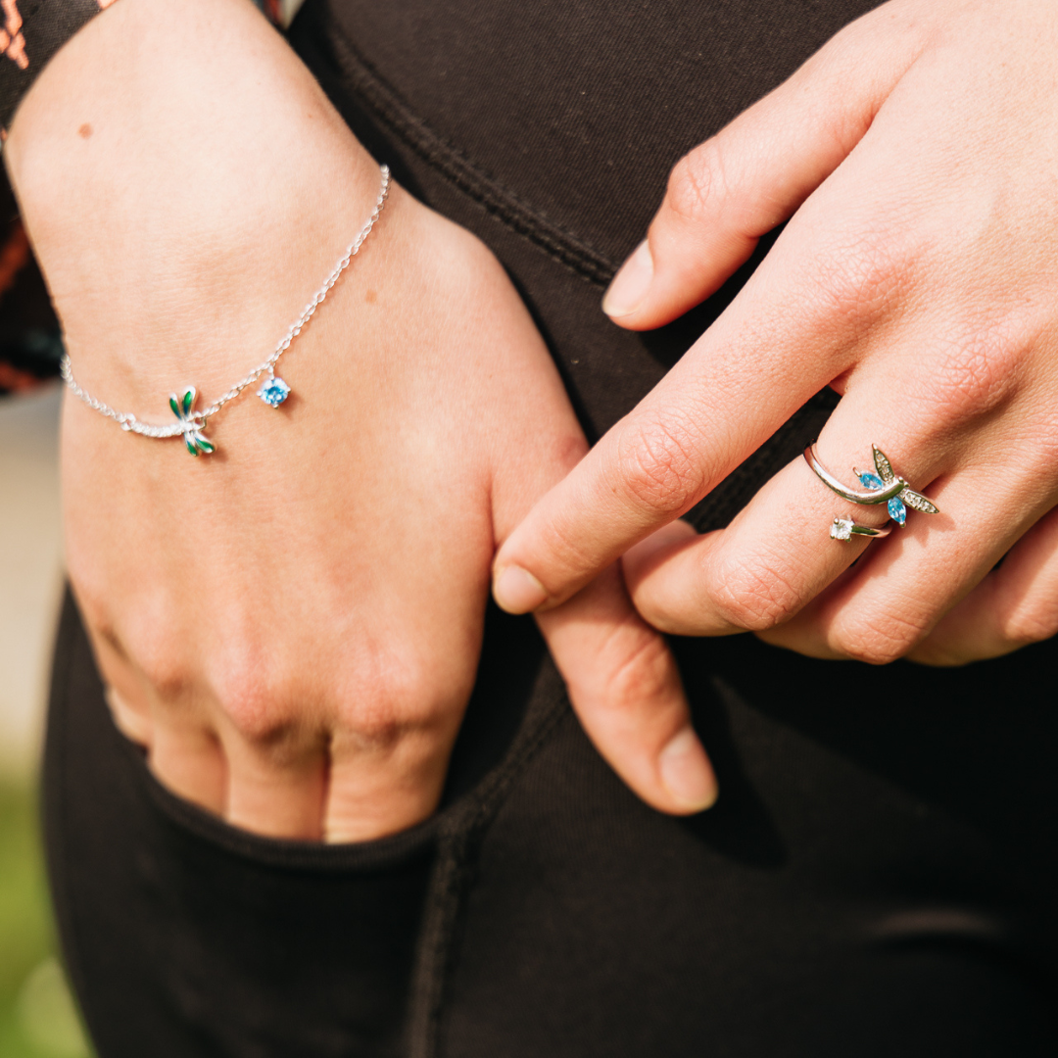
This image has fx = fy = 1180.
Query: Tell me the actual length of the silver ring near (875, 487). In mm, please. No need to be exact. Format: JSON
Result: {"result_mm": 23}
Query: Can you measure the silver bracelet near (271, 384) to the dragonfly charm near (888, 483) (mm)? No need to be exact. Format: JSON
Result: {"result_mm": 102}
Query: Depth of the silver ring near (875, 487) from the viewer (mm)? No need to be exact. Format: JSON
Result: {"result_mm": 186}
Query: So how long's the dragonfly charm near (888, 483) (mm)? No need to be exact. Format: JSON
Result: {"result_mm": 14}
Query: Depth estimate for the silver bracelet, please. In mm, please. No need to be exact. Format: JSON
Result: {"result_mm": 198}
